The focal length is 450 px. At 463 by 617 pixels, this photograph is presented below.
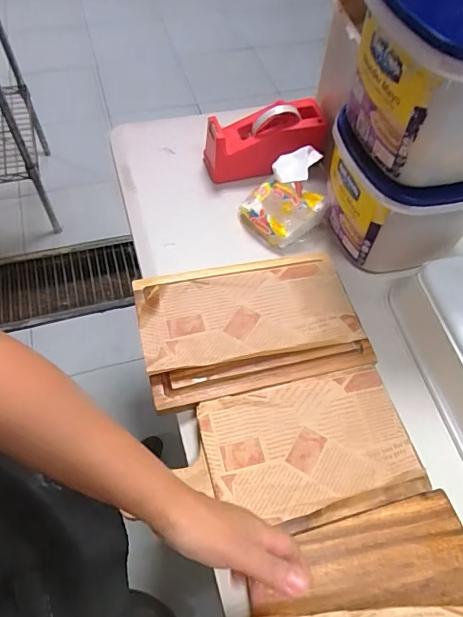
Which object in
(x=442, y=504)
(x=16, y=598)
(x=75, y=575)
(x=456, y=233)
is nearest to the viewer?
(x=16, y=598)

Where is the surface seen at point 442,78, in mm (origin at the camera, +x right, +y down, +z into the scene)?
(209, -228, 440)

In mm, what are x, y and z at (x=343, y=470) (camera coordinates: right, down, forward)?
(132, 191, 526)

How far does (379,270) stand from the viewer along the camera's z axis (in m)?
0.714

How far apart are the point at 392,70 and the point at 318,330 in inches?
12.89

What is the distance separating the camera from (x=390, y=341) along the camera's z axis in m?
0.653

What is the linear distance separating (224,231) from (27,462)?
53.5cm

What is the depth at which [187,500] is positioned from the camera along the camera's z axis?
0.348 meters

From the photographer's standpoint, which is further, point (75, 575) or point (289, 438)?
point (289, 438)

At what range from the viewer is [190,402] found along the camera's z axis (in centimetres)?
56.2

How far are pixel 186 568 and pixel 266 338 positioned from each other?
0.809 m

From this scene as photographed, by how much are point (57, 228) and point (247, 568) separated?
1679 millimetres

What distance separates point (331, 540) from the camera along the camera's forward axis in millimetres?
484

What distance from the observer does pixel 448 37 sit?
428 millimetres

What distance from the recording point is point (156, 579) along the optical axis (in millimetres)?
1123

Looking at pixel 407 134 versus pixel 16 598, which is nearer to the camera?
pixel 16 598

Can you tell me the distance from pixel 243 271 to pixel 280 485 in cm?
30.9

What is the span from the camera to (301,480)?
20.33 inches

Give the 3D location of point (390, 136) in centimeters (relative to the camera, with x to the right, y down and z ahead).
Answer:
(19.4, -21.0, 54.2)

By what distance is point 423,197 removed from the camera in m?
0.567

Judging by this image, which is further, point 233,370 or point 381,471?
point 233,370

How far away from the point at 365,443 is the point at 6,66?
1.955m

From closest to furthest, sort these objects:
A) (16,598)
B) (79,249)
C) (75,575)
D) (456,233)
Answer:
(16,598) < (75,575) < (456,233) < (79,249)
